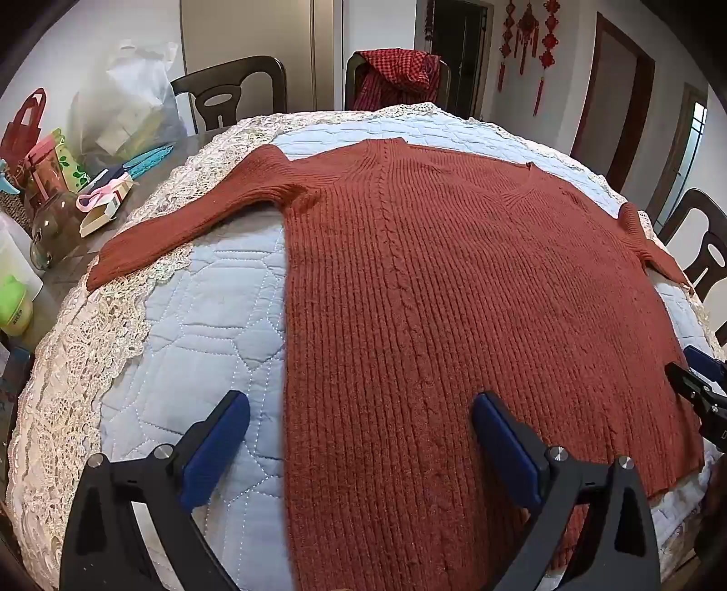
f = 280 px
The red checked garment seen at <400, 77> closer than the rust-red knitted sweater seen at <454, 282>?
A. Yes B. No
B
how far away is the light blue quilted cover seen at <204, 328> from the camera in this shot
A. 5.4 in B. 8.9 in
A
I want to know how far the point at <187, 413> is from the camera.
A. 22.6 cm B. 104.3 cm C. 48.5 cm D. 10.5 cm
D
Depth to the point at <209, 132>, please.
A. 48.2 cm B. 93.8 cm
A
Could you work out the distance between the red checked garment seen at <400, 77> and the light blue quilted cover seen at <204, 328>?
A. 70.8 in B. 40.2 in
B
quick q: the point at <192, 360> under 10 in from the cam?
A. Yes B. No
A
